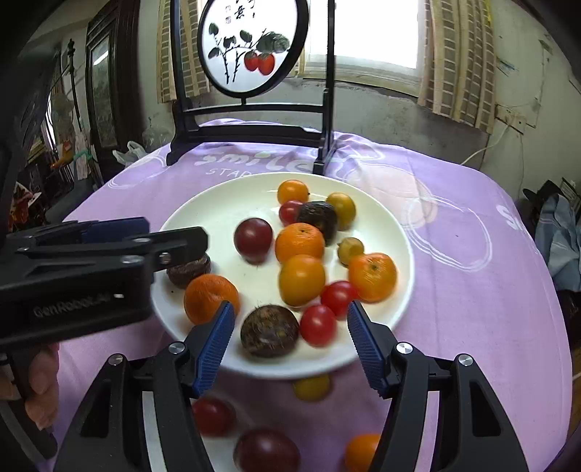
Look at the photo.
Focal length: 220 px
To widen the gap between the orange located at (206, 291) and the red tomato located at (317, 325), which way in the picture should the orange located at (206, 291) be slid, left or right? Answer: Left
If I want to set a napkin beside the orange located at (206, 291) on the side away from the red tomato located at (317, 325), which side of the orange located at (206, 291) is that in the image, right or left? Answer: Left
